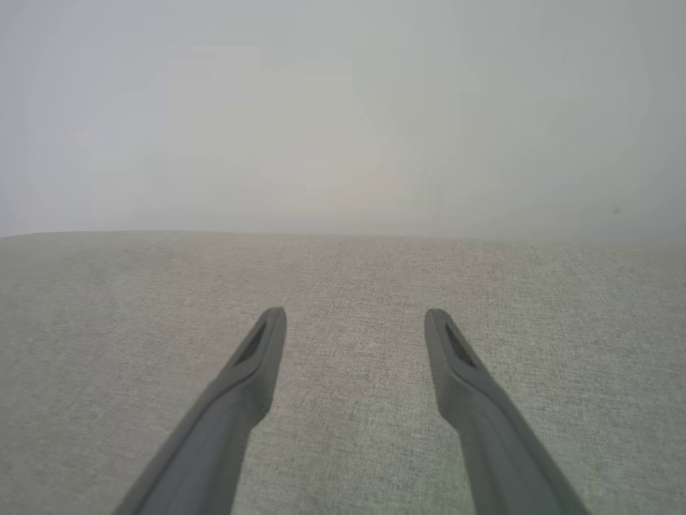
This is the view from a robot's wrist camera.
Tell me how far into the scene point (81, 164) sits, measured from the camera. A rough figure will do. Don't use digits. Fifty-eight centimetres.
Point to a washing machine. Not in this picture.
Point (553, 124) vs point (234, 439), which is nearer the lens? Point (234, 439).
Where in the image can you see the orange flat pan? Not in this picture.
What's the distance to the pale wall at (351, 107) from the camera position? A rough figure will do. Don't use digits. Forty-two centimetres.
